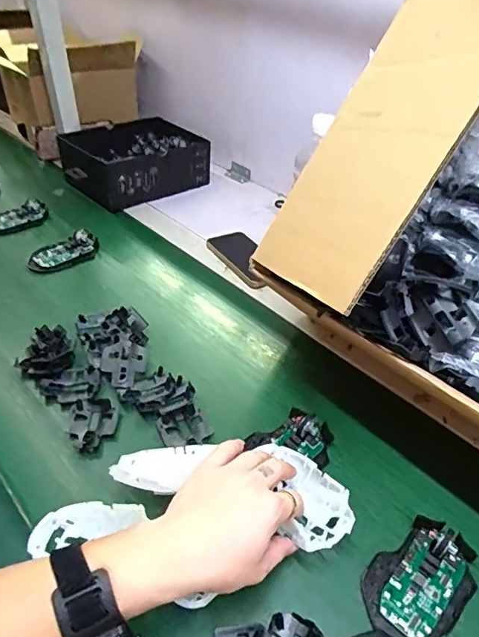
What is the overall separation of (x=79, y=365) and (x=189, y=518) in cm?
28.8

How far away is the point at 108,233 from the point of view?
82.2 cm

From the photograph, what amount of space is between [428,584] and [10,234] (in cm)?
78.2

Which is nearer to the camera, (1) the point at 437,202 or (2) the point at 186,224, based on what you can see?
(1) the point at 437,202

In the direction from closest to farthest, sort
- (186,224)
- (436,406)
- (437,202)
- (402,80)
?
1. (402,80)
2. (437,202)
3. (436,406)
4. (186,224)

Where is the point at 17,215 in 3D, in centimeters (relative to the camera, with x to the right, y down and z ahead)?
(-38.3, -17.6, 82.9)

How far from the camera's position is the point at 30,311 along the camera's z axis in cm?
67.4

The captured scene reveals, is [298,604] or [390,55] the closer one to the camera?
[298,604]

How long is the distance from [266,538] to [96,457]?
0.741 ft

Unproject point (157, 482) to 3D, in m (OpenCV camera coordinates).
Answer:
(-0.072, 0.146, 0.410)

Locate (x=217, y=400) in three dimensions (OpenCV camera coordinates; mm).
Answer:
(-25, 94, 533)

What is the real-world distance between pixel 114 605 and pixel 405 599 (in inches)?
9.37

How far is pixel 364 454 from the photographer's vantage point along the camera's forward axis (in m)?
0.507

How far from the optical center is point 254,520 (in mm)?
338

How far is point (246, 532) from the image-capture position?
13.11 inches

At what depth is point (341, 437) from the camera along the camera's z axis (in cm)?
52.2

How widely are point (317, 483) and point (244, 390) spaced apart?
15.3cm

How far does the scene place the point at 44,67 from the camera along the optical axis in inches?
34.10

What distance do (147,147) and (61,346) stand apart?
1.929ft

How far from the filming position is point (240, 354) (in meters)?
0.601

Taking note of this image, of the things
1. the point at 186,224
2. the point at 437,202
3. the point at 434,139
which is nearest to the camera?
the point at 434,139

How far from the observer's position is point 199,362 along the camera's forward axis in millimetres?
574

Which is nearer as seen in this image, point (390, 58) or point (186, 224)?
point (390, 58)
